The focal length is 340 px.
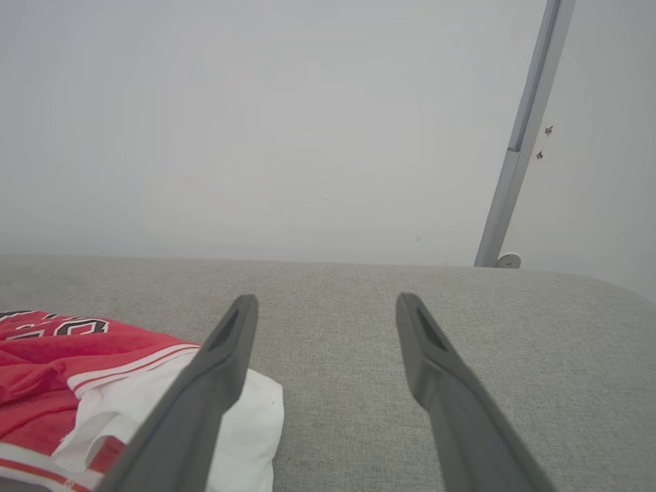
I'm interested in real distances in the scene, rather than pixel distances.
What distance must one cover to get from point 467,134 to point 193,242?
45.9 cm

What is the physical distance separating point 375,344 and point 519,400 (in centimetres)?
11.1

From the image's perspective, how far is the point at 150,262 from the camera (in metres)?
0.410

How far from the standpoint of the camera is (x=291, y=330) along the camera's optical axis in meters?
0.299

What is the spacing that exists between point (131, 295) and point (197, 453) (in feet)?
1.054

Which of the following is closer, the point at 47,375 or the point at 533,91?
the point at 47,375

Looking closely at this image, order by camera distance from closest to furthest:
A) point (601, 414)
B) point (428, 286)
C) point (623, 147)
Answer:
point (601, 414)
point (428, 286)
point (623, 147)

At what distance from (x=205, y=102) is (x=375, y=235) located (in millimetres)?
323

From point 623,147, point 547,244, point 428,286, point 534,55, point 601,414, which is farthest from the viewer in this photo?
point 547,244

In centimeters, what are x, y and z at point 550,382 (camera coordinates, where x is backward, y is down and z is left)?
(-26.6, 10.5, -17.2)

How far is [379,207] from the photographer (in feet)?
1.799

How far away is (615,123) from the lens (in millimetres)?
521

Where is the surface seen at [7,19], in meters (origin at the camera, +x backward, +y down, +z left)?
(-0.407, -0.291, 0.411)

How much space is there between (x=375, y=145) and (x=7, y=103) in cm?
52.7

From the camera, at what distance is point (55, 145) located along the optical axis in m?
0.488

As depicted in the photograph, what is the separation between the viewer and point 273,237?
1.872ft

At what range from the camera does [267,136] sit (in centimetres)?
49.1

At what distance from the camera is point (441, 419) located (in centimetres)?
7.2

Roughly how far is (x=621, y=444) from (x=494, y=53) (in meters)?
0.442

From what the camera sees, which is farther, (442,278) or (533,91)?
(533,91)

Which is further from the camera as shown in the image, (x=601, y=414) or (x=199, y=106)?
(x=199, y=106)

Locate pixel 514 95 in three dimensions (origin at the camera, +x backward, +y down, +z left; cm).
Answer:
(-47.2, -20.7, -25.6)

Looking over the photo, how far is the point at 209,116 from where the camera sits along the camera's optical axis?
0.474m
